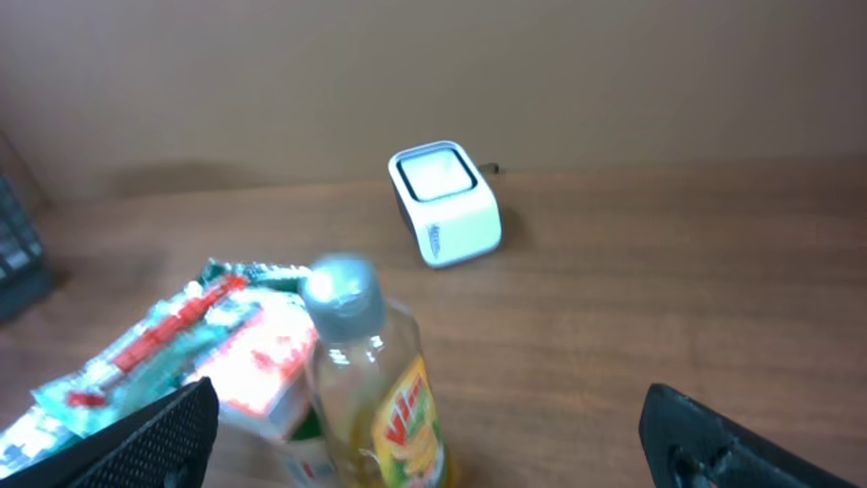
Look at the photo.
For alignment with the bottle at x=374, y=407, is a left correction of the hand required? Yes
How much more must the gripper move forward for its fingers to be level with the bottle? 6.9 cm
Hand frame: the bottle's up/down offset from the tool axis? 7.0 cm down
